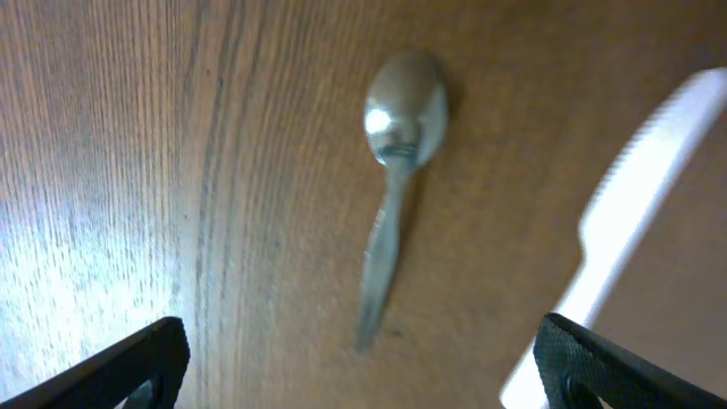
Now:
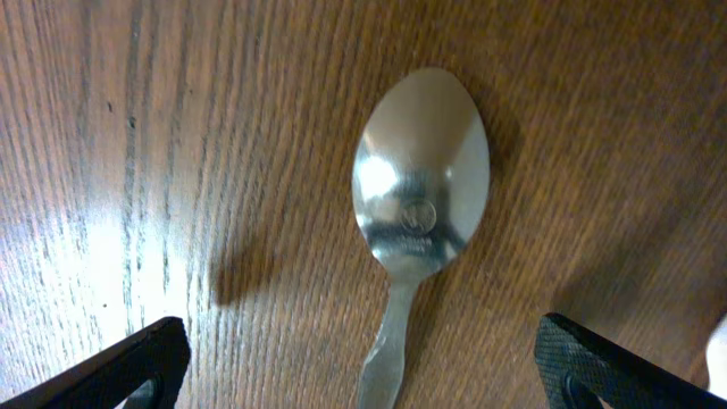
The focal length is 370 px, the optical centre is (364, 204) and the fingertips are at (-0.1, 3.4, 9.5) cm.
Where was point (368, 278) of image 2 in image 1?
[372, 189]
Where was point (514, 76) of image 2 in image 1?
[460, 55]
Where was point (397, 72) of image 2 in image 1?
[391, 52]
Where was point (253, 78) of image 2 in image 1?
[302, 55]
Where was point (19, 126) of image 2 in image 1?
[144, 85]
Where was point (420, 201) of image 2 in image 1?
[406, 128]
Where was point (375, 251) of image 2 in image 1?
[379, 161]
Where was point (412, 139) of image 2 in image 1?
[400, 96]
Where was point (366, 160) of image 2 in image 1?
[371, 111]
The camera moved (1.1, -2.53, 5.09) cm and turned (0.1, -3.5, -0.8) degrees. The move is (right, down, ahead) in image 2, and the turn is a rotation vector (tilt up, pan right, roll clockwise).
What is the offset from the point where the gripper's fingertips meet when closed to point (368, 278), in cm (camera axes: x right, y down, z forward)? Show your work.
In image 1: (372, 189)
Lens distortion: small
Corrected for the turn = (372, 189) rotated by (-0.1, 3.5, 0.8) degrees = (395, 190)
Shift in y = 190 - 278 = -88 px
Pixels from centre = 190 - 204 = -14 px
Depth = (focal length * move down - pixels from centre * move ahead) / shift = (370 * (-2.53) - (-14) * 5.09) / (-88) = (-936.1 - (-71.26)) / (-88) = -864.84 / (-88) = 9.8 cm
Right of the camera = (x - centre x) * depth / focal length = (368 - 364) * 9.8 / 370 = 0.1 cm
Down from the camera = (y - centre y) * depth / focal length = (278 - 204) * 9.8 / 370 = 2.0 cm
Offset = (right, down, depth) - fingertips = (0.1, 2.0, 9.8) - (-0.1, 3.4, 9.5) = (0.2, -1.4, 0.3) cm
Between the fingers? maybe
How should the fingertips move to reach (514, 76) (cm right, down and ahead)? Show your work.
In image 1: (460, 55)
Lens distortion: small
Corrected for the turn = (460, 55) rotated by (-0.1, 3.5, 0.8) degrees = (487, 55)
Shift in x = 487 - 514 = -27 px
Pixels from centre = 487 - 364 = 123 px
Depth = (focal length * move right - pixels from centre * move ahead) / shift = (370 * 1.1 - 123 * 5.09) / (-27) = (407 - 626.07) / (-27) = -219.07 / (-27) = 8.1 cm
Right of the camera = (x - centre x) * depth / focal length = (514 - 364) * 8.1 / 370 = 3.3 cm
Down from the camera = (y - centre y) * depth / focal length = (76 - 204) * 8.1 / 370 = -2.8 cm
Offset = (right, down, depth) - fingertips = (3.3, -2.8, 8.1) - (-0.1, 3.4, 9.5) = (3.4, -6.2, -1.4) cm
Between the fingers? no
